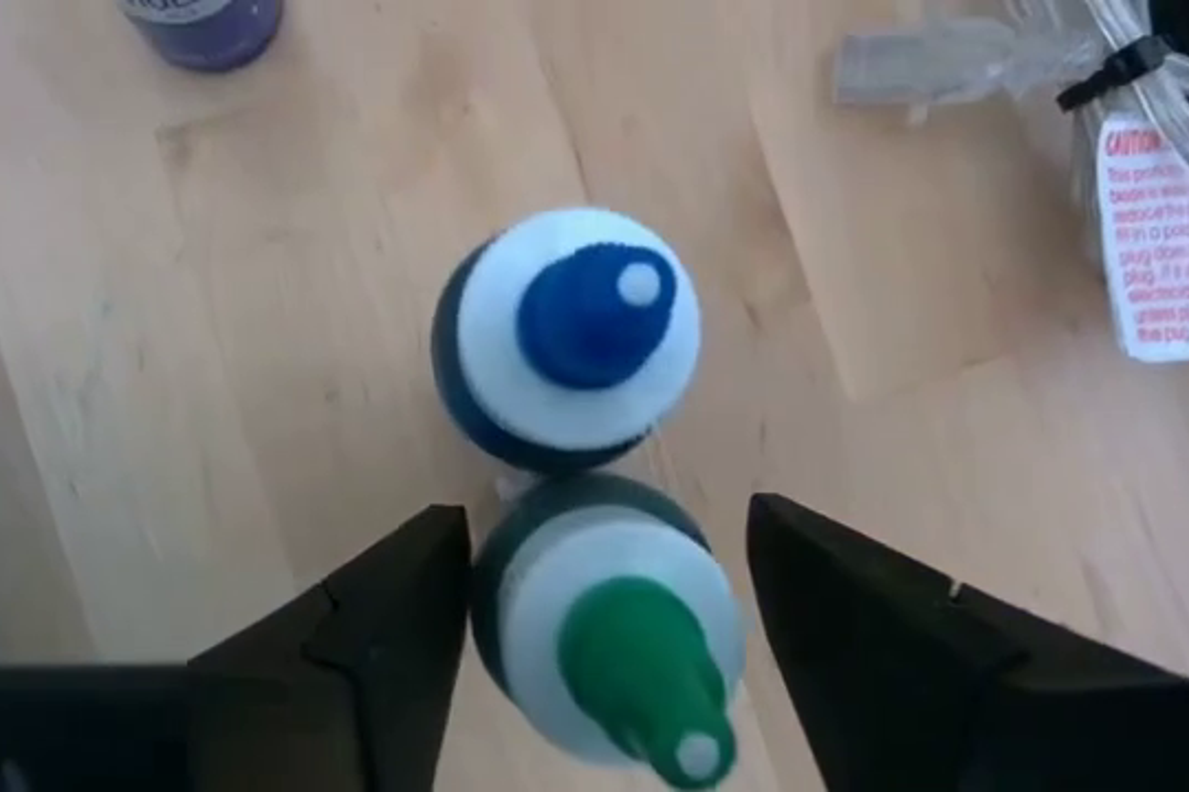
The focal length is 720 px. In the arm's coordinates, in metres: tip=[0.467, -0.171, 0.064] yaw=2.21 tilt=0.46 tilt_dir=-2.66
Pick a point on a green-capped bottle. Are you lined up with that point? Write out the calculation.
Green-capped bottle: at (604, 628)
Where the gripper would land: (609, 519)
Error right in the picture ~ -0.006 m
Error up in the picture ~ -0.009 m
Picture right, in the arm's axes = (cos(yaw), sin(yaw)) = (cos(2.21), sin(2.21)) = (-0.597, 0.803)
Picture up, in the arm's axes = (-sin(yaw), cos(yaw)) = (-0.803, -0.597)
Move = error right * picture right + error up * picture up = -0.006 * (-0.597, 0.803) + (-0.009) * (-0.803, -0.597) = (0.011, 0.001) m
New position = tip + move = (0.467, -0.171) + (0.011, 0.001) = (0.478, -0.170) m
Length of the move = sqrt(0.011**2 + 0.001**2) = 0.011 m
Lined up (within 0.02 m)? 0.011 < 0.02, so yes
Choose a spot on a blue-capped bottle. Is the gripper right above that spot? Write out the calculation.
Blue-capped bottle: at (566, 337)
Where the gripper would land: (609, 519)
Error right in the picture ~ -0.010 m
Error up in the picture ~ 0.021 m
Picture right, in the arm's axes = (cos(yaw), sin(yaw)) = (cos(2.21), sin(2.21)) = (-0.597, 0.803)
Picture up, in the arm's axes = (-sin(yaw), cos(yaw)) = (-0.803, -0.597)
Move = error right * picture right + error up * picture up = -0.010 * (-0.597, 0.803) + 0.021 * (-0.803, -0.597) = (-0.011, -0.021) m
New position = tip + move = (0.467, -0.171) + (-0.011, -0.021) = (0.456, -0.192) m
Length of the move = sqrt((-0.011)**2 + (-0.021)**2) = 0.024 m
Lined up (within 0.02 m)? 0.024 >= 0.02, so no
